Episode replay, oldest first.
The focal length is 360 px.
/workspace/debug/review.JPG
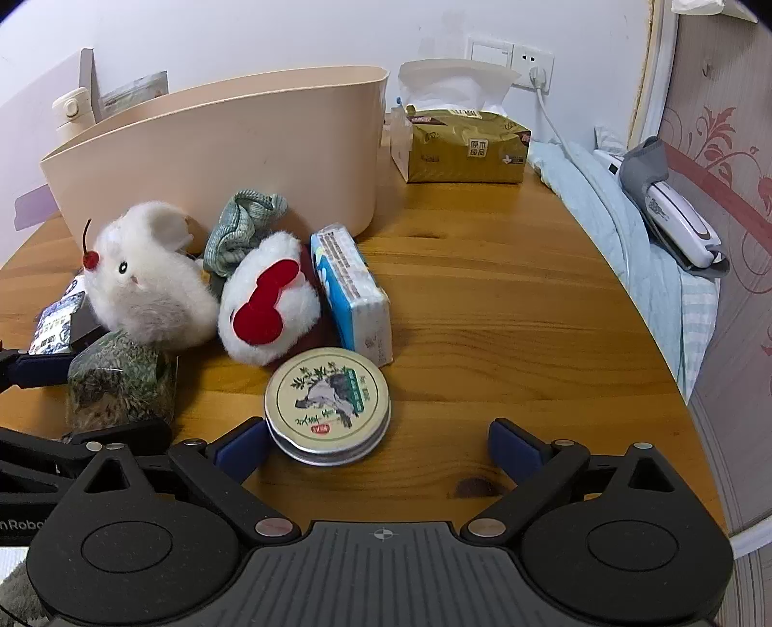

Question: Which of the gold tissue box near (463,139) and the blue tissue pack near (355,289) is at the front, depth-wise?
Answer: blue tissue pack

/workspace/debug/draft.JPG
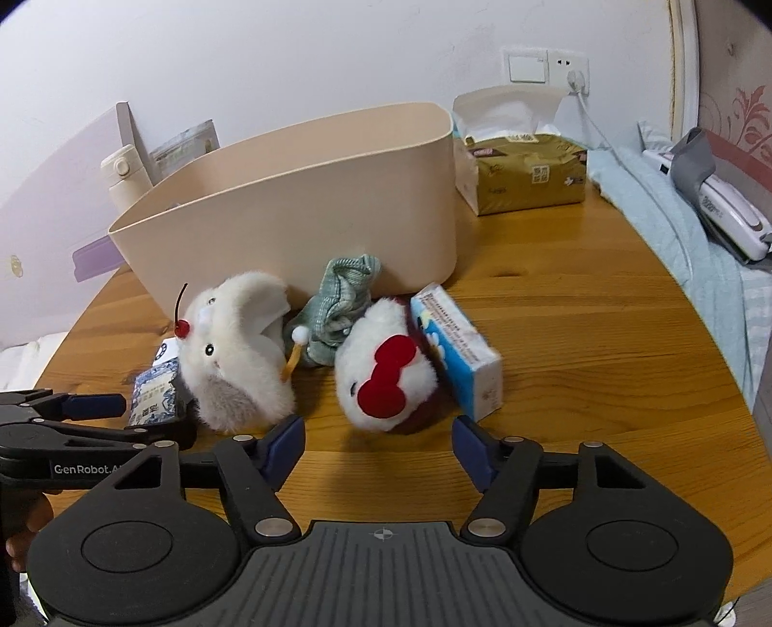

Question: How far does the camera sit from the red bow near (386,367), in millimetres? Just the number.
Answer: 162

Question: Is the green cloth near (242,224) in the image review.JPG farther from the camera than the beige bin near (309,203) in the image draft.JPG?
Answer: No.

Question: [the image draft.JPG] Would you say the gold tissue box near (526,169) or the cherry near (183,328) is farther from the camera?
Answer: gold tissue box

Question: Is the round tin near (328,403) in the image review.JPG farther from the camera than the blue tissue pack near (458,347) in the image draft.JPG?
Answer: No.

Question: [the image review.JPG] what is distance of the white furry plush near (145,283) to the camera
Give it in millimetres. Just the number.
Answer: 144

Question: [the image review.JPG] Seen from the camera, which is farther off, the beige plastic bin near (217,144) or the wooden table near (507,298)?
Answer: wooden table

